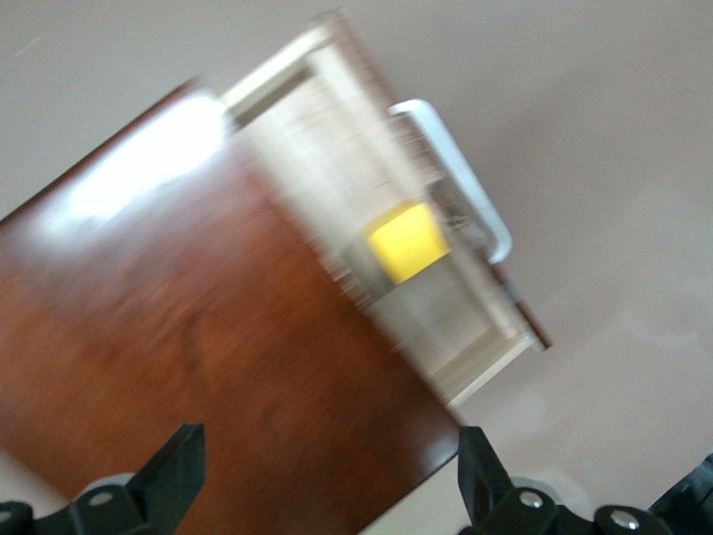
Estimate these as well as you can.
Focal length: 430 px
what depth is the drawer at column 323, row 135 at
37.2 cm from the camera.
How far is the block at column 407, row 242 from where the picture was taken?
It's about 35.8 cm away.
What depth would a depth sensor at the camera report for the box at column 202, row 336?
Around 29.6 cm.
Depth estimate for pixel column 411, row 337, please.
About 42.8 cm.
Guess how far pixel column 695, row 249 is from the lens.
I'd say 62.3 cm.
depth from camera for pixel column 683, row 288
Its depth is about 63.3 cm.
